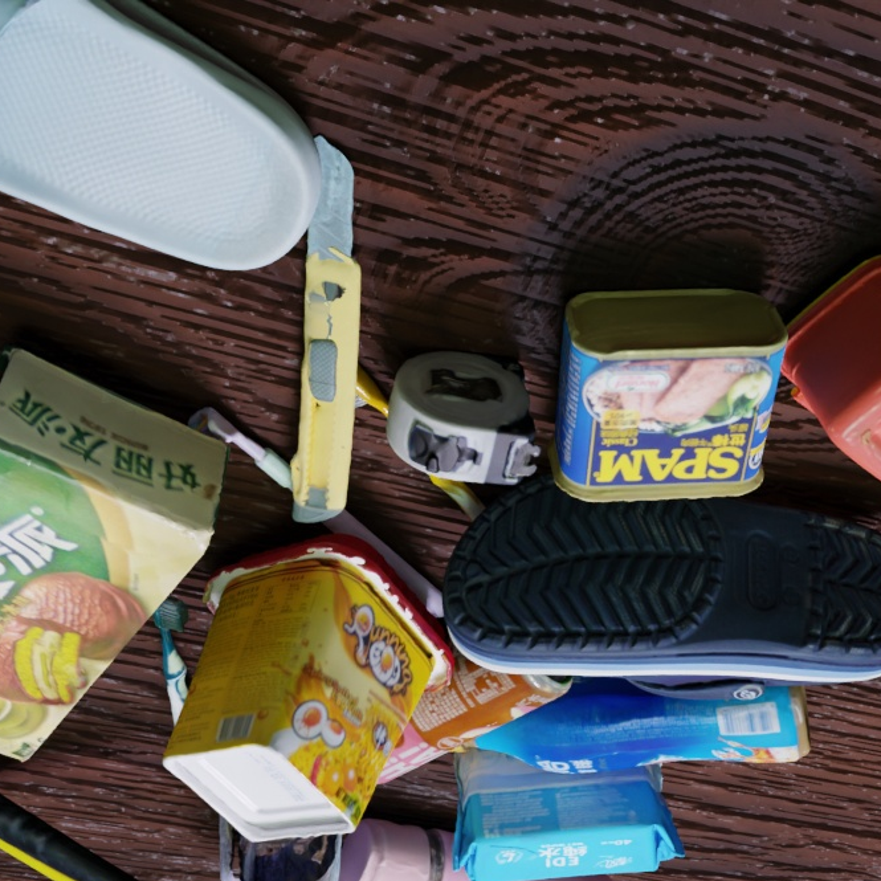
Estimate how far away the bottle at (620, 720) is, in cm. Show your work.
Endpoints: (475, 738), (809, 738)
True span ≈ 19.6 cm
Span in pixels = 809 - 475 = 334 px
Focal length ≈ 1220 px
Distance from the camera = focal length * true span / span in pixels = 1220 * 19.6 / 334 = 71.6 cm
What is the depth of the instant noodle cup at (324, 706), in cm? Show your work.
Endpoints: (308, 539), (306, 837)
True span ≈ 15.2 cm
Span in pixels = sqrt((308 - 306)^2 + (837 - 539)^2) = 298 px
Distance from the camera = focal length * true span / span in pixels = 1220 * 15.2 / 298 = 62.2 cm
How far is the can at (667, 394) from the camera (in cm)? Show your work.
Endpoints: (557, 395), (774, 394)
True span ≈ 10.1 cm
Span in pixels = sqrt((774 - 557)^2 + (395 - 394)^2) = 217 px
Distance from the camera = focal length * true span / span in pixels = 1220 * 10.1 / 217 = 56.8 cm
